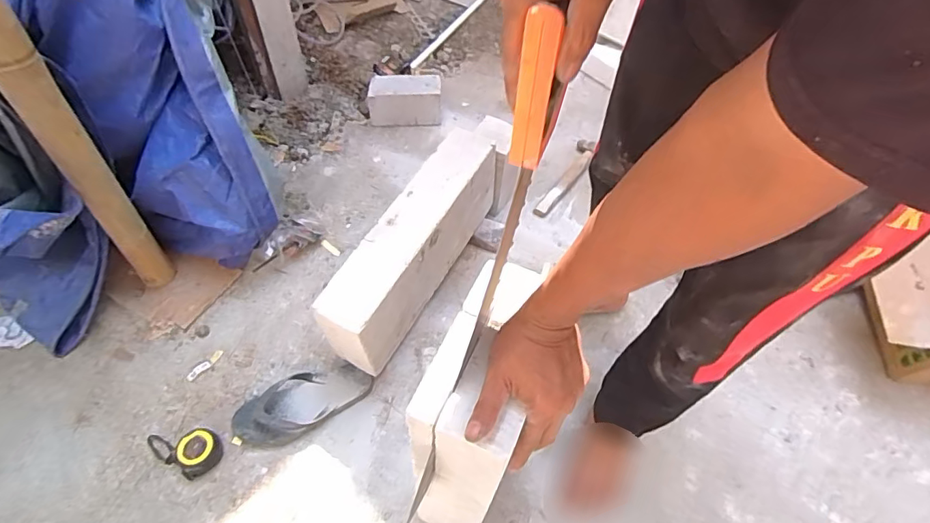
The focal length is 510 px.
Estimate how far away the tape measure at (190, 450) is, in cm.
89.1
